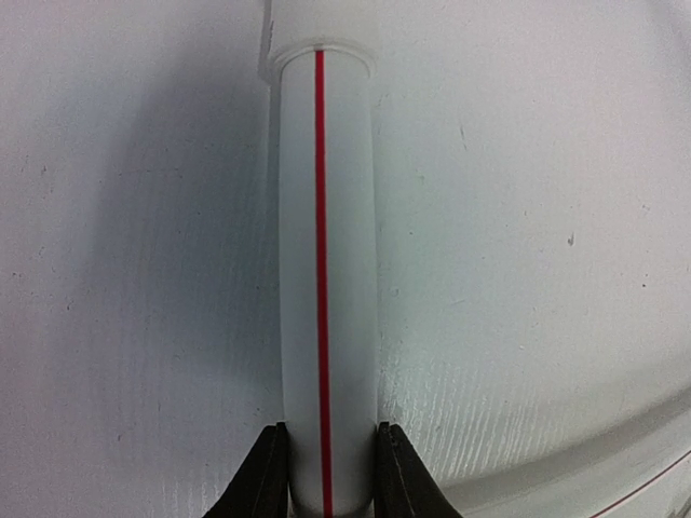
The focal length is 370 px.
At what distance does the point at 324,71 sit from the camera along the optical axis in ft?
0.279

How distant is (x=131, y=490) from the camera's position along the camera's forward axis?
9.7cm

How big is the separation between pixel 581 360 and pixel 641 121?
0.441 ft

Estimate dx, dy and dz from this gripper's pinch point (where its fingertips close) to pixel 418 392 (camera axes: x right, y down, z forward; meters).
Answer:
(0.027, -0.005, 0.020)

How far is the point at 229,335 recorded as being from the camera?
10.7 centimetres

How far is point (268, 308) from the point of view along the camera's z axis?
10.9 centimetres

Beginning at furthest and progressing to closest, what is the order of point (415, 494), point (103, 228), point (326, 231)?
point (103, 228)
point (326, 231)
point (415, 494)

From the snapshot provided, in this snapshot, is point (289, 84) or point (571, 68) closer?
point (289, 84)

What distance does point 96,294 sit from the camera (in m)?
0.101

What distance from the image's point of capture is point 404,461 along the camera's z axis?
0.222 ft

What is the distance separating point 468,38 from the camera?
0.128 meters

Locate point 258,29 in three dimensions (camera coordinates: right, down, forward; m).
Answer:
(-0.028, -0.081, 0.115)

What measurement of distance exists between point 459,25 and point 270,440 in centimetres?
16.1

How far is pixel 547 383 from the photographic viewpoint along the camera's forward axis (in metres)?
0.122

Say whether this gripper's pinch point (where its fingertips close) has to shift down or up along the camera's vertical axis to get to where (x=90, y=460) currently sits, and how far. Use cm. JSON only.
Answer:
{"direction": "down", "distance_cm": 2.1}

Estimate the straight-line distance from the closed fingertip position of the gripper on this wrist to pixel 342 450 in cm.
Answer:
1.7

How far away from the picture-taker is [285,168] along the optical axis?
0.088 m

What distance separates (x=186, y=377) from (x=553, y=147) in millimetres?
161

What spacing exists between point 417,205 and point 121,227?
0.096 meters

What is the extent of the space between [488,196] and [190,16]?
5.09 inches

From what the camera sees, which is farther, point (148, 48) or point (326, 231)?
point (148, 48)

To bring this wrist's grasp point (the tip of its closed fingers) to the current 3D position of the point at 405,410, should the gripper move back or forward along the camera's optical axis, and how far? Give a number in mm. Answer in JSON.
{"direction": "forward", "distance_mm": 19}

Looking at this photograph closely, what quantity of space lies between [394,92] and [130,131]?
0.092 m

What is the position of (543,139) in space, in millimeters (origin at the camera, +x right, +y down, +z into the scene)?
(85, -46, 129)

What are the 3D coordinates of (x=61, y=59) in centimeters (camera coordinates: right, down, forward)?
(-10.8, -7.5, 10.2)

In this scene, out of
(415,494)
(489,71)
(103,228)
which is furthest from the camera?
(489,71)
